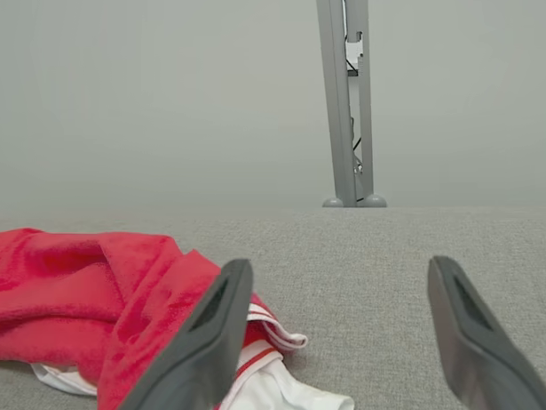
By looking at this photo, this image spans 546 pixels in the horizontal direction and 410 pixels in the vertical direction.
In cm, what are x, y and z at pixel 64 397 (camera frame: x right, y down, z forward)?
(-12.1, 11.2, 26.5)

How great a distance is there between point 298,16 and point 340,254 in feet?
1.396

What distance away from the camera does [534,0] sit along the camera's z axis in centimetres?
55.6

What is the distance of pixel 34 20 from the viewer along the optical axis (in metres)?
0.758

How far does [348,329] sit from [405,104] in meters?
0.482

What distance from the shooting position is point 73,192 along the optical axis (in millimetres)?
896

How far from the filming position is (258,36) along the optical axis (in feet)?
2.218

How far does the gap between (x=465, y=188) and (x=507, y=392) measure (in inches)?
27.32

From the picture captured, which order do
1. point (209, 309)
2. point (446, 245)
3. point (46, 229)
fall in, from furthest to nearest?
point (46, 229) > point (446, 245) > point (209, 309)

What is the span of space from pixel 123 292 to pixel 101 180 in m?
0.636

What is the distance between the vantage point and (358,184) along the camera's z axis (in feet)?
2.465

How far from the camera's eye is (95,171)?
862mm

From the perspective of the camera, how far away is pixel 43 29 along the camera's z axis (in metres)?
0.760

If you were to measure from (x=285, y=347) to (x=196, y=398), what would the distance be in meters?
0.182

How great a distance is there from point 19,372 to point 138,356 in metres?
0.119

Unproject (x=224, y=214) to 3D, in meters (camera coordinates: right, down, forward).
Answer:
(-0.051, 0.011, 0.476)

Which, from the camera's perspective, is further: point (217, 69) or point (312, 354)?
point (217, 69)

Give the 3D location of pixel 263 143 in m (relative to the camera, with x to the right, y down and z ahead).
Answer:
(-0.015, -0.102, 0.751)

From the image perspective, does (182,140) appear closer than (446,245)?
No

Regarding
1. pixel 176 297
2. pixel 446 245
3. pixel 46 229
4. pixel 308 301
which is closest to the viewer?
pixel 176 297

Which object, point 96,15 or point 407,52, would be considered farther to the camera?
point 96,15

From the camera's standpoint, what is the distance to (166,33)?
2.332 ft

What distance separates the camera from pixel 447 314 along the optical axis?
0.085 meters
